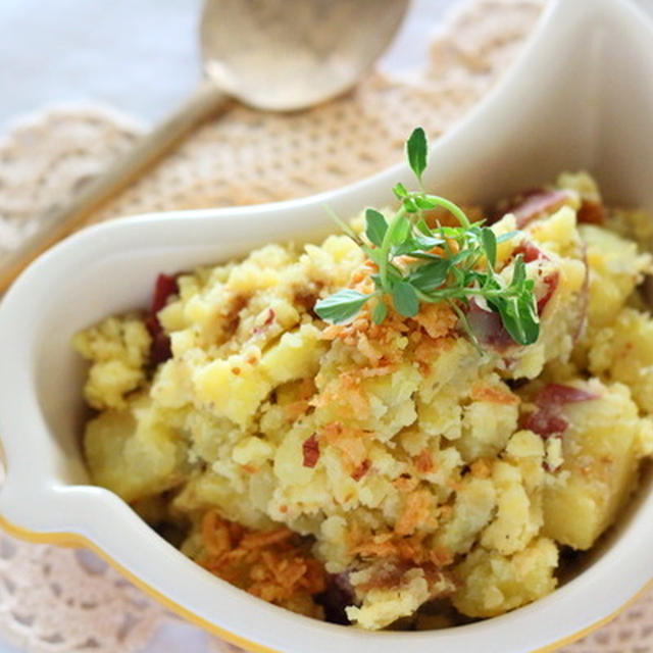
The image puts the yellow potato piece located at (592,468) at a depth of 287 millimetres.
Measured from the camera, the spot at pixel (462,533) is 284 millimetres away.
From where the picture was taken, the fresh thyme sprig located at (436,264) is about 274 millimetres away.
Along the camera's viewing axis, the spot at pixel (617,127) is 335 millimetres out.
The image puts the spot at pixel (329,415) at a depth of 277 millimetres.
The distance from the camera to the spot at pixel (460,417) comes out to 282 millimetres.
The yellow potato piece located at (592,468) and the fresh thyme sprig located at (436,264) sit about 45 millimetres from each other.
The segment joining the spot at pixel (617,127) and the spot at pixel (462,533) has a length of 96 millimetres.
